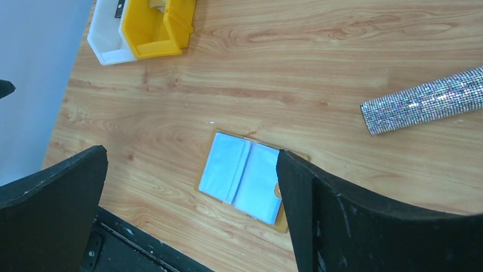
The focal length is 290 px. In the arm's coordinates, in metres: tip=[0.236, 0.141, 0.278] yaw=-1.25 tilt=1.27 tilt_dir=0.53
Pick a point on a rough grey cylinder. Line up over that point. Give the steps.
Rough grey cylinder: pixel (455, 94)
Spot straight below the gripper: (322, 190)
Offset right in the picture ≈ 0.142 m
Offset up in the picture ≈ 0.077 m
Picture right, in the arm's axes = (cos(yaw), sin(yaw)) = (cos(-1.25), sin(-1.25)) = (0.315, -0.949)
Picture up, in the arm's axes = (-sin(yaw), cos(yaw)) = (0.949, 0.315)
Move = offset right × picture right + offset up × picture up = 0.142 × (0.315, -0.949) + 0.077 × (0.949, 0.315) = (0.118, -0.111) m
New position = tip + move = (0.236, 0.141) + (0.118, -0.111) = (0.354, 0.030) m
Length of the move = √(0.118² + (-0.111)²) = 0.162 m
Lined up before moving (within 0.02 m)? 0.162 ≥ 0.02, so no
